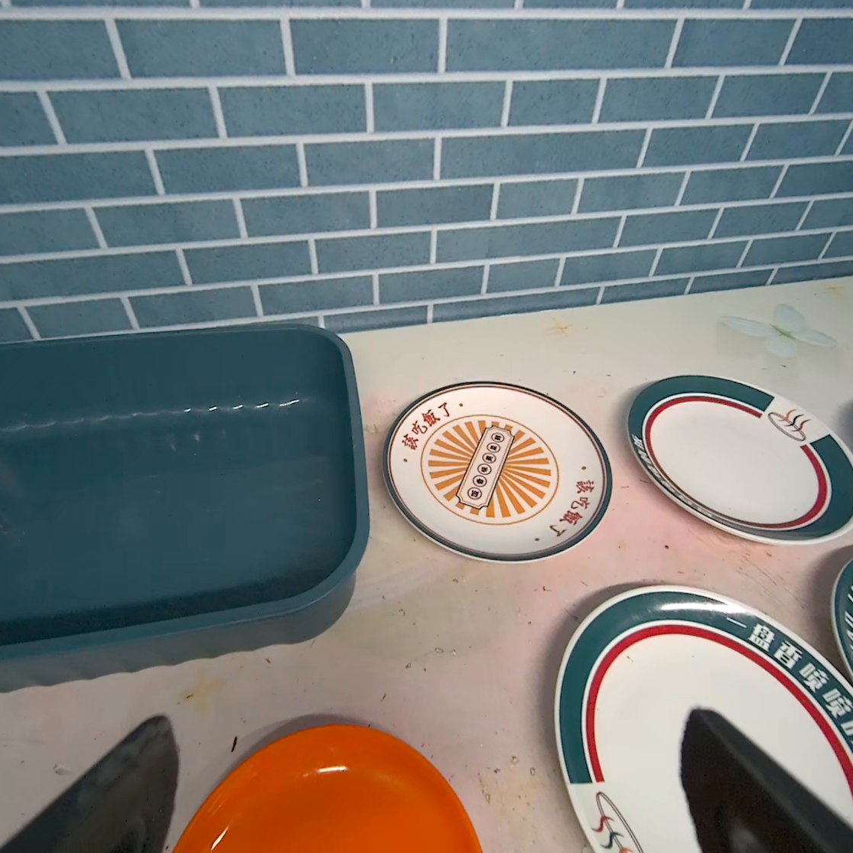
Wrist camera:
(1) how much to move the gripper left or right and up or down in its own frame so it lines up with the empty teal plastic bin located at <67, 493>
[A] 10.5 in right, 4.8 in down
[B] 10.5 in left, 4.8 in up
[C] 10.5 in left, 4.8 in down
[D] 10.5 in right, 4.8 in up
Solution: [C]
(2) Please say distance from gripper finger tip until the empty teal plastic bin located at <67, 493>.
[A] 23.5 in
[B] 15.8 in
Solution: [B]
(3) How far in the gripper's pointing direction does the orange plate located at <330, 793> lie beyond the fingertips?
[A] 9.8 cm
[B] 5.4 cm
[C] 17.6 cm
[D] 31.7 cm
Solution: [A]
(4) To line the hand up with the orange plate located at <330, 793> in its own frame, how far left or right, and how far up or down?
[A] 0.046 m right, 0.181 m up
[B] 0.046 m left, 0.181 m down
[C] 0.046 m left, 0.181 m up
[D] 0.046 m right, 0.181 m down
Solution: [B]
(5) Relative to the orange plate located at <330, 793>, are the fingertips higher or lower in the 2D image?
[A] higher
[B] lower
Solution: [A]
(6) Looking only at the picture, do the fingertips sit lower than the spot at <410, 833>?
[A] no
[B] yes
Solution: [A]
